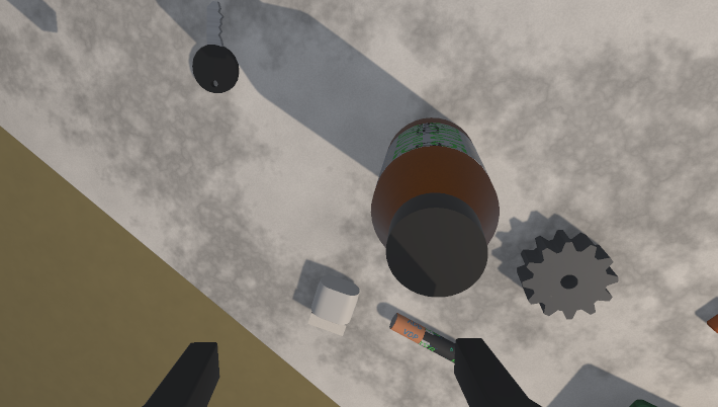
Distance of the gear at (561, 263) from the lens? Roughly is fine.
approx. 22 centimetres

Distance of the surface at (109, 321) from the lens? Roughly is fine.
approx. 132 centimetres

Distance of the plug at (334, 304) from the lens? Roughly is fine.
approx. 25 centimetres

